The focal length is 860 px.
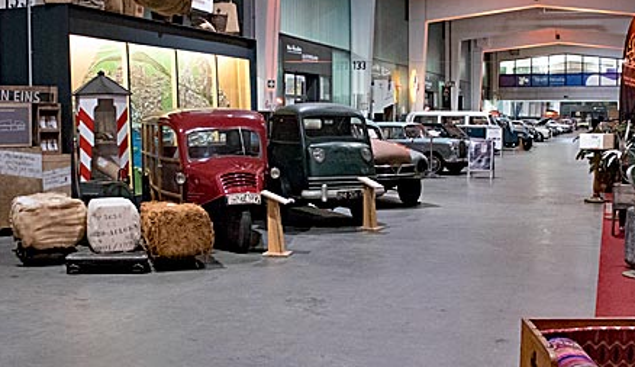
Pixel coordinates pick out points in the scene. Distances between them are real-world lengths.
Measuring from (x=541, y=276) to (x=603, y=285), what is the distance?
1.86 feet

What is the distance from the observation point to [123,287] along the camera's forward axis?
6.97m

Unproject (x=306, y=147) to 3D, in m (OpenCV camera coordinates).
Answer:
(-0.13, -0.45, 10.72)

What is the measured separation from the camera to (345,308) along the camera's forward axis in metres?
6.21

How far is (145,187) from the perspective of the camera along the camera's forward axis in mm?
10555

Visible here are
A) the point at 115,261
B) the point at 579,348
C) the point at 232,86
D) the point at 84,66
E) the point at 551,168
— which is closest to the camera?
the point at 579,348

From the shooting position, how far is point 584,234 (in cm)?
993

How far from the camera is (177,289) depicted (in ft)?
22.6

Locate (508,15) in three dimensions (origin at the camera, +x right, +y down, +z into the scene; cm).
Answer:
(774, -682, 3435)

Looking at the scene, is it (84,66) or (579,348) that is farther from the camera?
(84,66)

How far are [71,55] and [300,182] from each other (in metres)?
3.55

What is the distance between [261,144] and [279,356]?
16.5ft

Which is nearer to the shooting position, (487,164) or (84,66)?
(84,66)

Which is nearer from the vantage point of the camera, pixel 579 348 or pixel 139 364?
pixel 579 348

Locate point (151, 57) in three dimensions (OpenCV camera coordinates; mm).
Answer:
(-2650, -2018, 13765)

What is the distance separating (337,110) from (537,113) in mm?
55632

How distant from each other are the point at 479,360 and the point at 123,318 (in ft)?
8.08

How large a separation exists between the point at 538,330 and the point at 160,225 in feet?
16.2

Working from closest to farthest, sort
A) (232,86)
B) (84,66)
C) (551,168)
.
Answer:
(84,66) → (232,86) → (551,168)

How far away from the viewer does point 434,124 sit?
22.0 m

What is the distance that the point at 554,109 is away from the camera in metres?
66.7

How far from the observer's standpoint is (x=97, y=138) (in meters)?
10.8

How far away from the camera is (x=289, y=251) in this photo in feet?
28.6
